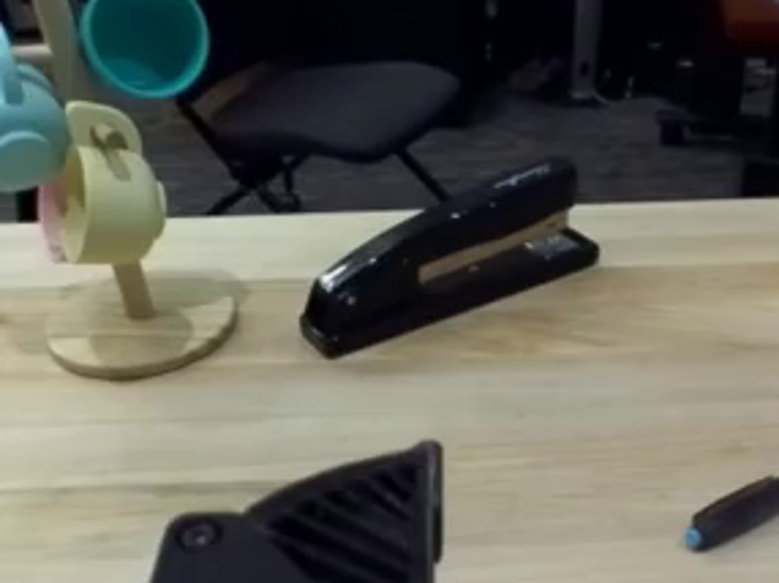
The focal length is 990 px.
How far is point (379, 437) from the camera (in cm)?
44.9
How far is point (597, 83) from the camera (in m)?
2.99
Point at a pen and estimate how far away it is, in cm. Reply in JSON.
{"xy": [769, 494], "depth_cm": 40.4}
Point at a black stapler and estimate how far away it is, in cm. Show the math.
Position in the image: (486, 246)
Edges: (424, 210), (461, 312)
Size in pixels = sqrt((461 - 424)^2 + (312 - 210)^2) = 109 px
Physical size: about 5.8 cm
Depth = focal length * physical size / size in pixels = 990 * 5.8 / 109 = 52.7 cm
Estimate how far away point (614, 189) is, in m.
2.62
